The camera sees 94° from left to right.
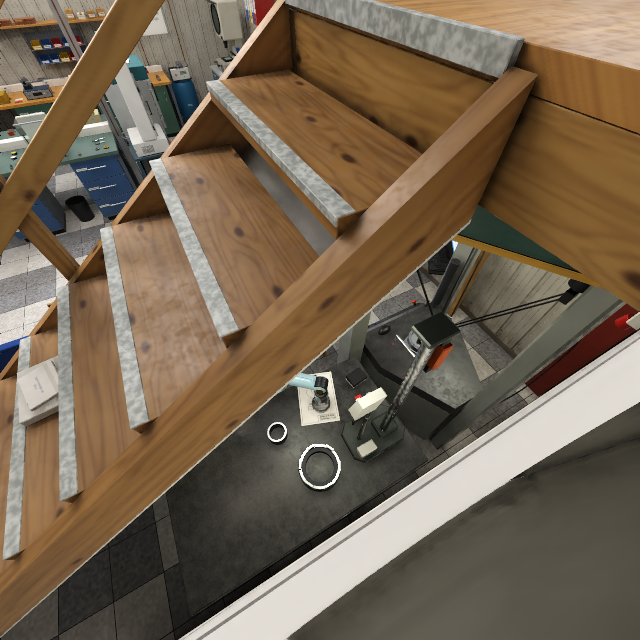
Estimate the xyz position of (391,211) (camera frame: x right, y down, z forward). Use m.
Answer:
(0.110, -0.167, 0.461)

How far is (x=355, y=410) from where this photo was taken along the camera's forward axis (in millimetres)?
1190

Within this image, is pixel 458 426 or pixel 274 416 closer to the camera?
pixel 274 416

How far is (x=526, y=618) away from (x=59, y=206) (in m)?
5.708

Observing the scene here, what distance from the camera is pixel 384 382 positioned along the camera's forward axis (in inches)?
81.63

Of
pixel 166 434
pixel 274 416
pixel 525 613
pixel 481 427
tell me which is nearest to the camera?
pixel 525 613

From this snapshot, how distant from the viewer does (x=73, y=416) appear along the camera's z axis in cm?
79.9

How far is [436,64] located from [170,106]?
21.758 feet

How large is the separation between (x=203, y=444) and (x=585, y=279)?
3.701 ft

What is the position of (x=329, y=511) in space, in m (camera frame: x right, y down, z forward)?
(0.044, 0.881, 1.374)

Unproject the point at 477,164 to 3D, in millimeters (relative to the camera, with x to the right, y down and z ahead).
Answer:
(247, -244, 468)

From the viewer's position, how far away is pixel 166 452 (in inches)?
25.97

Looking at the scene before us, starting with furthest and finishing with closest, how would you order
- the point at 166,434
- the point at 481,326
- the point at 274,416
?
the point at 481,326, the point at 274,416, the point at 166,434

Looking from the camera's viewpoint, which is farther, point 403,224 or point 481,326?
point 481,326

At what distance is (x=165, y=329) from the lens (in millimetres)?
761

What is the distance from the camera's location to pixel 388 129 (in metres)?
0.685

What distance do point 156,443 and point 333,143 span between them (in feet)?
2.366

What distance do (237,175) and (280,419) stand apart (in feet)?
4.013

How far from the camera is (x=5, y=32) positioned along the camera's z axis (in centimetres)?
443.3

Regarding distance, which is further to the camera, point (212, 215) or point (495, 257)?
point (495, 257)

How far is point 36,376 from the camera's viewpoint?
3.325ft

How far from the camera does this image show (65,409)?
810mm

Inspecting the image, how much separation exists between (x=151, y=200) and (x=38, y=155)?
0.285 metres
